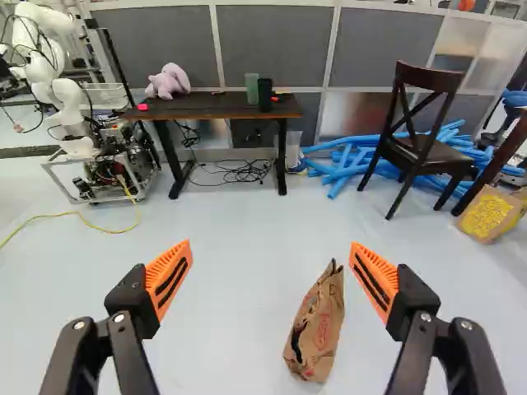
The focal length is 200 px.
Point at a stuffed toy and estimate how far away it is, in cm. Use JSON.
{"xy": [168, 80], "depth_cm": 139.6}
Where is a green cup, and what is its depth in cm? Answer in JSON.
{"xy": [251, 87], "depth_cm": 128.5}
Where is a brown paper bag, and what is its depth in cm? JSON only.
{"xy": [320, 324], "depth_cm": 72.6}
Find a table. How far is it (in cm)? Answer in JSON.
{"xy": [211, 105], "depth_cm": 132.8}
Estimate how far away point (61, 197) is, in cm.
161.5
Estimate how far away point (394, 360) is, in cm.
80.9
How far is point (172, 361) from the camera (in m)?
0.81
